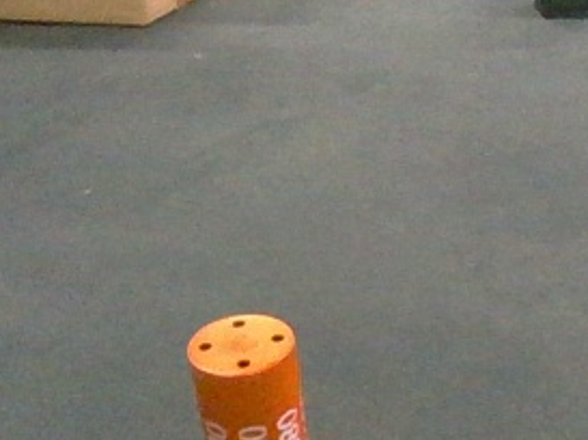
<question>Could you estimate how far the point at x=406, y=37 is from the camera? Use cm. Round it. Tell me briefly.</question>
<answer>Around 117 centimeters.</answer>
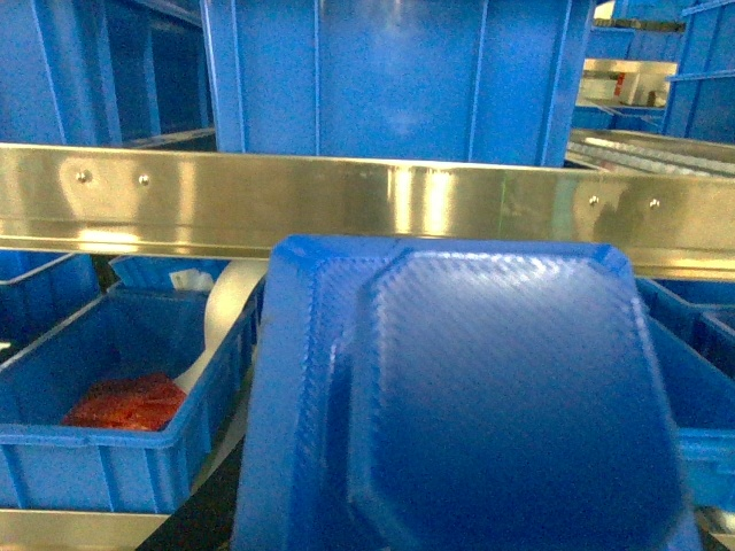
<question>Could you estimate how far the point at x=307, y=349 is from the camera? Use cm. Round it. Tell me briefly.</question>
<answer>Around 7 centimeters.</answer>
